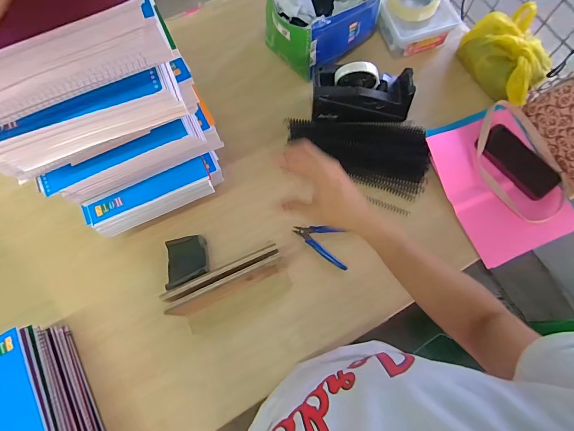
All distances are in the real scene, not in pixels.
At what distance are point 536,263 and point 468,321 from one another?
84.5 cm

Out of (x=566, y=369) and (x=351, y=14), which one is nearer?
(x=566, y=369)

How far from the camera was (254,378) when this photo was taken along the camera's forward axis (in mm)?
614

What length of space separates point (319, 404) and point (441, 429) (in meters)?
0.098

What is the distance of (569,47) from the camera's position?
667 millimetres

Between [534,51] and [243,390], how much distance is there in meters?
0.864

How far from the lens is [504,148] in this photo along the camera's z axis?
0.746 meters

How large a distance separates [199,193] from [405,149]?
1.370 feet

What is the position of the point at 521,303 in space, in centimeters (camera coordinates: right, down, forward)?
(84.5, 31.5, 120.3)

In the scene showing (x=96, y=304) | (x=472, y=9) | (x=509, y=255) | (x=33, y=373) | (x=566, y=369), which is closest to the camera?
(x=566, y=369)

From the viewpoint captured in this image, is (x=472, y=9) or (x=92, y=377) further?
(x=472, y=9)

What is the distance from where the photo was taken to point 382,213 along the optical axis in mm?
672

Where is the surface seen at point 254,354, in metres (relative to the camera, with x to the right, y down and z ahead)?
(-0.060, 0.255, 0.624)

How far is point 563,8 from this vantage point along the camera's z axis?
2.122 feet

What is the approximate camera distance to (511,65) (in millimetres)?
699

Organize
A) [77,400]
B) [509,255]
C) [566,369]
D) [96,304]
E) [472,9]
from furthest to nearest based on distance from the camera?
[472,9]
[509,255]
[96,304]
[77,400]
[566,369]

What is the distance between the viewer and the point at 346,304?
63.9 centimetres

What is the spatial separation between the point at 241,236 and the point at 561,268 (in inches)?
35.85

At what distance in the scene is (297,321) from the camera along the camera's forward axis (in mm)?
644

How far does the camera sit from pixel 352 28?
709mm

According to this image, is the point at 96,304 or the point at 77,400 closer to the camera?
the point at 77,400

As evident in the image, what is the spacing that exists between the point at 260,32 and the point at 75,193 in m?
0.565

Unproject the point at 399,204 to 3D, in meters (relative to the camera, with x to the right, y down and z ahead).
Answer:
(0.227, -0.022, 0.679)
